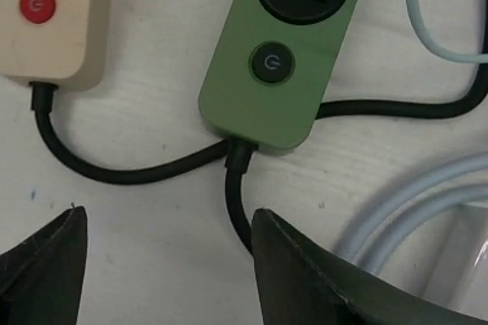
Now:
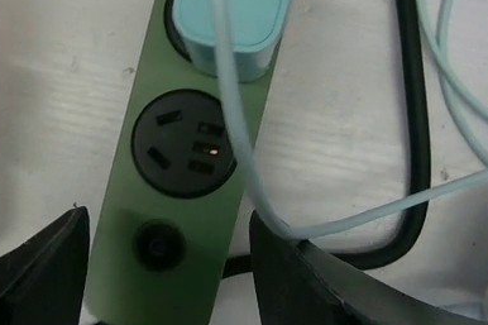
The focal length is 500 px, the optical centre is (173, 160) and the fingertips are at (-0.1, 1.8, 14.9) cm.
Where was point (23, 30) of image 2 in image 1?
out of view
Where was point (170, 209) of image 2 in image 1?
[284, 33]
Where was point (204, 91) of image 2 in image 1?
out of view
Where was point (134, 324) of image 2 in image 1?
[243, 128]
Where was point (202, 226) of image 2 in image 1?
[312, 49]
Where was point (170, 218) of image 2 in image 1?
[283, 40]
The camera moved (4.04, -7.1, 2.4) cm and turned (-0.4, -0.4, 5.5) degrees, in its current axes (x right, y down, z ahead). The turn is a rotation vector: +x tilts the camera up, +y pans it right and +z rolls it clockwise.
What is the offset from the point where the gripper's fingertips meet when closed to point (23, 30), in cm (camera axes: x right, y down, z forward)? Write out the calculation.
Match in image 1: out of view, so can't triangulate
Depth ≈ 20.8 cm
Right of the camera = (x - centre x) * depth / focal length = (23 - 173) * 20.8 / 500 = -6.2 cm
Down from the camera = (y - centre y) * depth / focal length = (30 - 160) * 20.8 / 500 = -5.4 cm
From the fingertips = (right, down, depth) - fingertips = (-6.2, -5.4, 20.8) - (-0.1, 1.8, 14.9) = (-6.1, -7.2, 5.9) cm
Between the fingers? no
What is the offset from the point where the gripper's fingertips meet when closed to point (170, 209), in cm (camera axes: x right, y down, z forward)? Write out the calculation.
Match in image 1: (284, 33)
Lens distortion: small
Corrected for the turn = (284, 33) rotated by (0.4, 0.4, -5.5) degrees = (275, 19)
Shift in y = 19 - 209 = -190 px
Pixels from centre = 19 - 160 = -141 px
Depth = (focal length * move down - pixels from centre * move ahead) / shift = (500 * (-7.1) - (-141) * 2.4) / (-190) = (-3550 - (-338.4)) / (-190) = -3211.6 / (-190) = 16.9 cm
Right of the camera = (x - centre x) * depth / focal length = (170 - 173) * 16.9 / 500 = -0.1 cm
Down from the camera = (y - centre y) * depth / focal length = (209 - 160) * 16.9 / 500 = 1.7 cm
From the fingertips = (right, down, depth) - fingertips = (-0.1, 1.7, 16.9) - (-0.1, 1.8, 14.9) = (0.0, -0.1, 2.0) cm
Between the fingers? maybe
